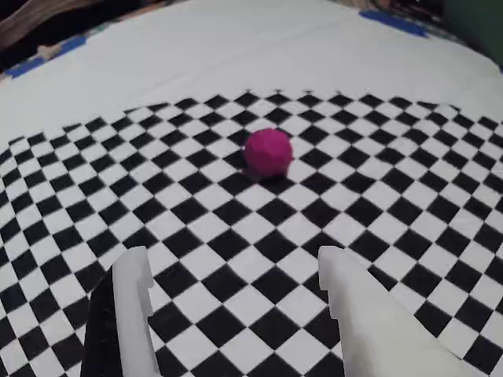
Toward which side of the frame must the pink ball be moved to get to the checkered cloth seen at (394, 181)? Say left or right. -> Right.
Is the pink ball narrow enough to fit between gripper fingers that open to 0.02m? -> No.
